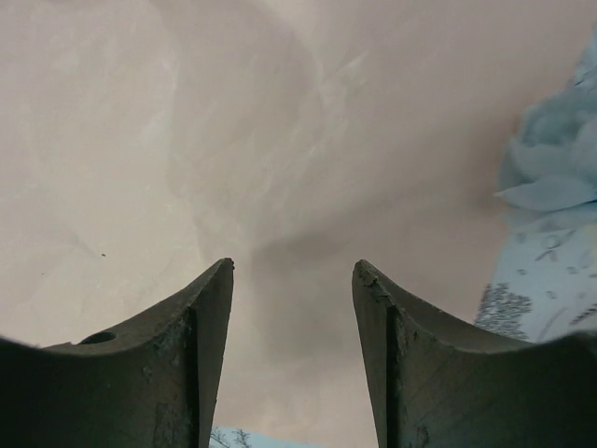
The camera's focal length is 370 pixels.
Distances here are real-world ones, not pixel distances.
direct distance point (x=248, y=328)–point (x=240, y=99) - 11.6cm
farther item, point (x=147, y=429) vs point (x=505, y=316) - Point (x=505, y=316)
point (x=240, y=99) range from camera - 15.9cm
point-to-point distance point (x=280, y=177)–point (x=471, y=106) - 8.9cm
